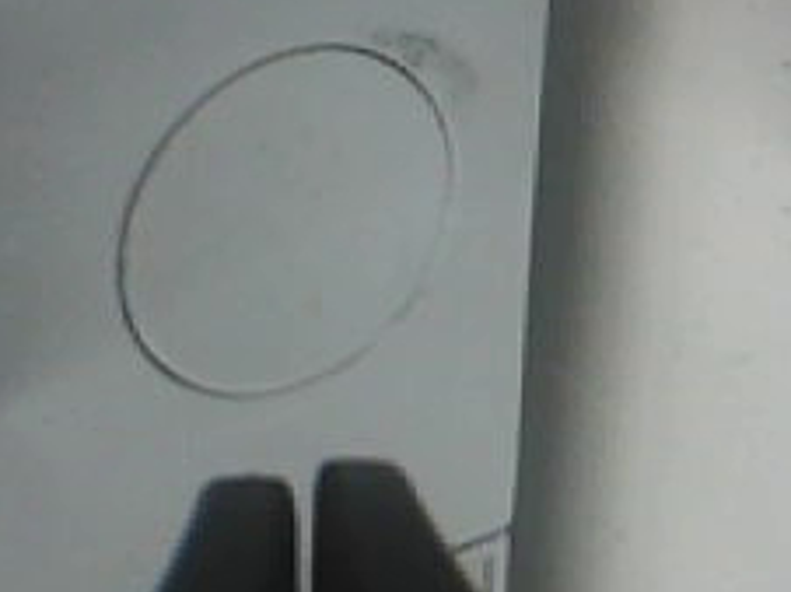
The round button measures 3cm across.
The camera is separated from the round button by 15cm.
